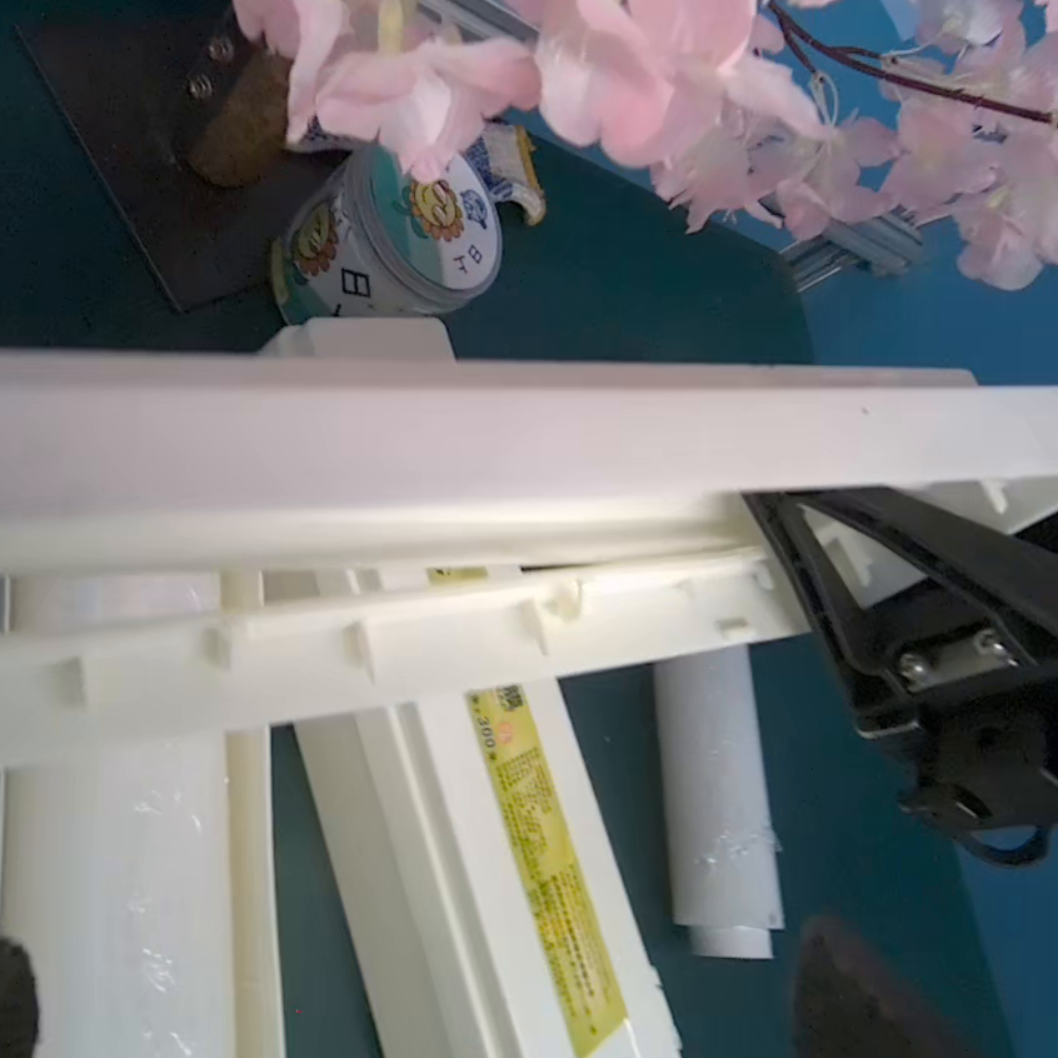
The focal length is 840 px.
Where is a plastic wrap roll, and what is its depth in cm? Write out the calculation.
Location: (717, 803)
Edge pixels: (665, 808), (766, 800)
Apparent span = √((766 − 665)² + (808 − 800)²) = 101 px
Actual span ≈ 5.1 cm
Depth = focal length × actual span / apparent span = 840 × 5.1 / 101 = 42.4 cm
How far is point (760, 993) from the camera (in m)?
0.47
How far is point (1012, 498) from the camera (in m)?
0.20
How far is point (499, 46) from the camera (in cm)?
14.8
